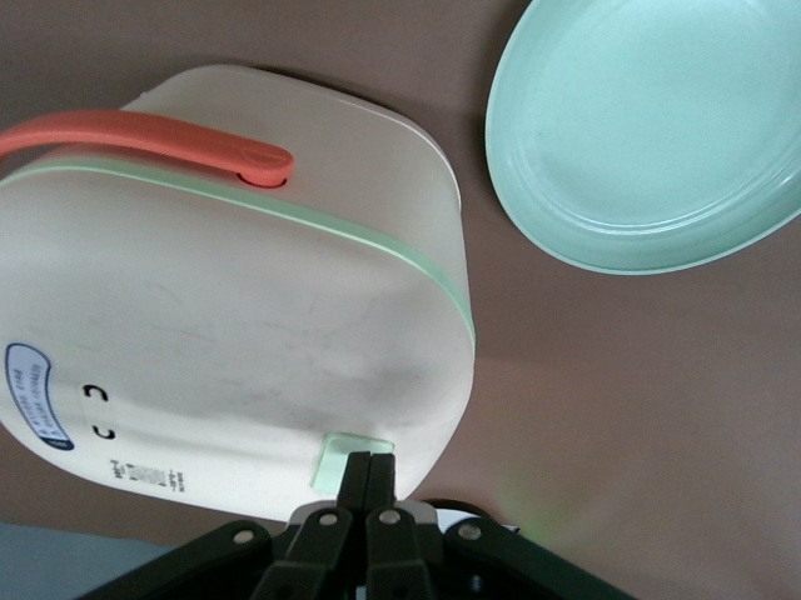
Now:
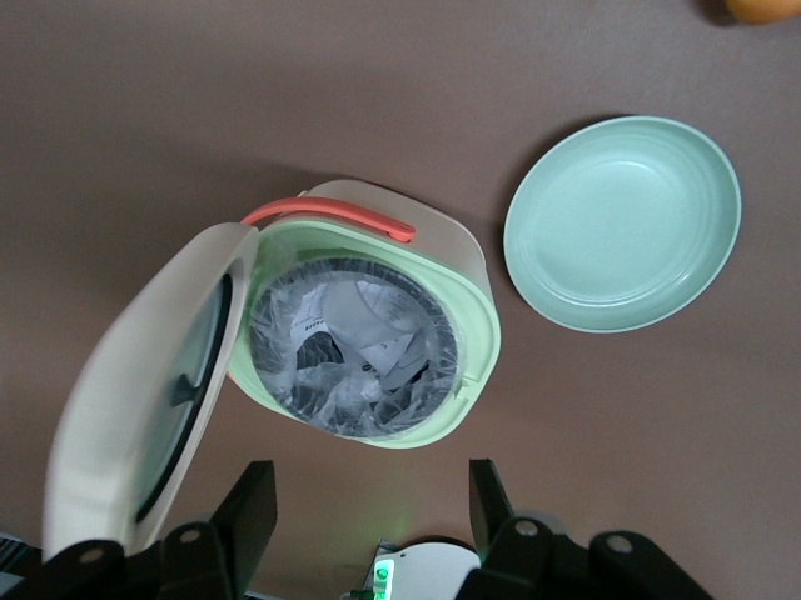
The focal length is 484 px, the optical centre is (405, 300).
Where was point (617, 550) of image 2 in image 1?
on the gripper
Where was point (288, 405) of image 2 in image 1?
hidden
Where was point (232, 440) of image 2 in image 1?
hidden
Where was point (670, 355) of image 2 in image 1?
[743, 292]
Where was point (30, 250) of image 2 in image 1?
out of view
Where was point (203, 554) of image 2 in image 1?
on the gripper
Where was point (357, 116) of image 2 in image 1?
out of view
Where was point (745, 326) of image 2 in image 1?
out of view
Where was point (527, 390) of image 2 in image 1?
[537, 348]
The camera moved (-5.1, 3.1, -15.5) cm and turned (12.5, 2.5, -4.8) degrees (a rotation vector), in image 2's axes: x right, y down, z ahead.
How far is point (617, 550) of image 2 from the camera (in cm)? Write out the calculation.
Same point in image 1: it moves with the camera, so can't triangulate
Depth by eye: about 9.3 cm
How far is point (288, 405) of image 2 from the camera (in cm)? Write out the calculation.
Same point in image 1: hidden, so can't triangulate
Depth by eye: about 35.5 cm
